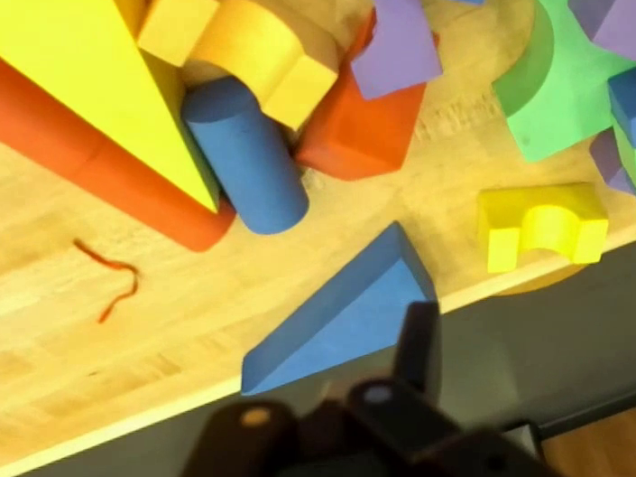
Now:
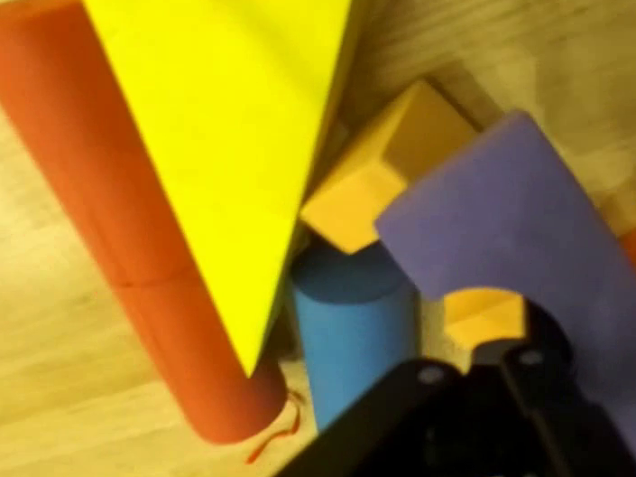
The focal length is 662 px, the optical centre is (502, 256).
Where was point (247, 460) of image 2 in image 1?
[94, 318]
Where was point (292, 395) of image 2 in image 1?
[120, 264]
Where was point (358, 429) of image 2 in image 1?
on the gripper
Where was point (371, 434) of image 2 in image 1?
on the gripper
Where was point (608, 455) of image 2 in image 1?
on the gripper
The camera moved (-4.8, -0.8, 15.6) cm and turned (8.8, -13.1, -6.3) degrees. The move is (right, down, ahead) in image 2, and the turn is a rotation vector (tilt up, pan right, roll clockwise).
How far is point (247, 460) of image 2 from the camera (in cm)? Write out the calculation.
Same point in image 1: (94, 318)
Lens distortion: small
Corrected for the turn = (94, 318) rotated by (-8.8, 13.1, 6.3) degrees = (265, 377)
Shift in y = 377 - 460 = -83 px
Pixels from centre = 377 - 256 = 121 px
Depth = (focal length * move down - pixels from centre * move ahead) / shift = (662 * (-0.8) - 121 * 15.6) / (-83) = (-529.6 - 1887.6) / (-83) = -2417.2 / (-83) = 29.1 cm
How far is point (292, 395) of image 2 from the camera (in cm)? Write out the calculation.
Same point in image 1: (120, 264)
Lens distortion: small
Corrected for the turn = (120, 264) rotated by (-8.8, 13.1, 6.3) degrees = (295, 330)
Shift in y = 330 - 395 = -65 px
Pixels from centre = 330 - 256 = 74 px
Depth = (focal length * move down - pixels from centre * move ahead) / shift = (662 * (-0.8) - 74 * 15.6) / (-65) = (-529.6 - 1154.4) / (-65) = -1684 / (-65) = 25.9 cm
